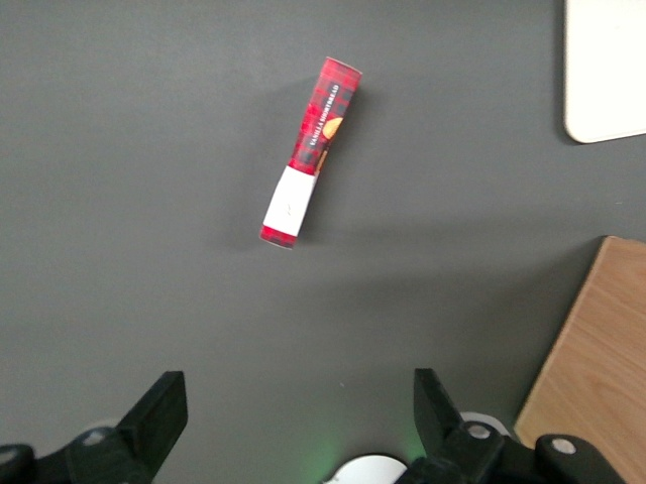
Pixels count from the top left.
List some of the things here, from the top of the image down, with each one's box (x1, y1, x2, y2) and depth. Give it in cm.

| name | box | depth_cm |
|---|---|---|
| white rectangular board | [564, 0, 646, 143] | 49.8 |
| red plaid stick packet | [259, 57, 361, 249] | 40.8 |
| wooden board | [515, 237, 646, 484] | 51.3 |

